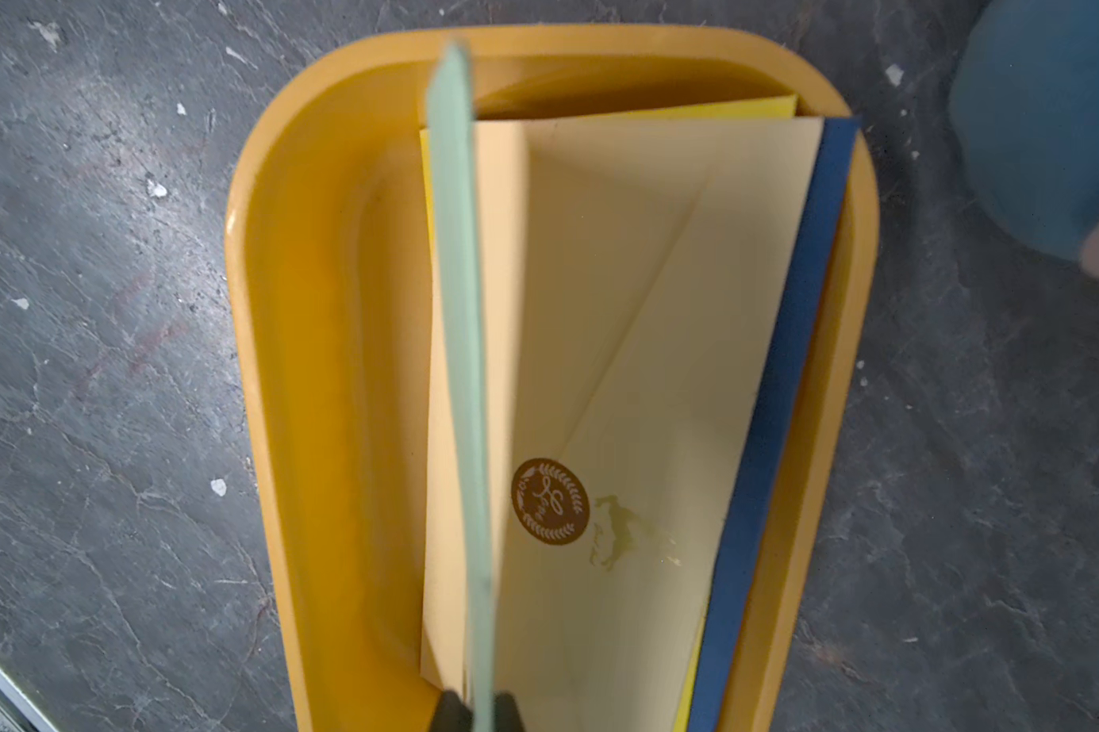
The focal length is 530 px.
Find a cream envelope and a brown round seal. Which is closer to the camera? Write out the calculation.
Cream envelope: pixel (642, 330), depth ≈ 14.4 cm
Brown round seal: pixel (549, 503), depth ≈ 17.4 cm
Depths: 14.4 < 17.4
Answer: cream envelope
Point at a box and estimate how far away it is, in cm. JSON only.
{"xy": [279, 348], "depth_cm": 15.7}
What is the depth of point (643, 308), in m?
0.142
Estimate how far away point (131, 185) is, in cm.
19.1
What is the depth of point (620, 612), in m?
0.173
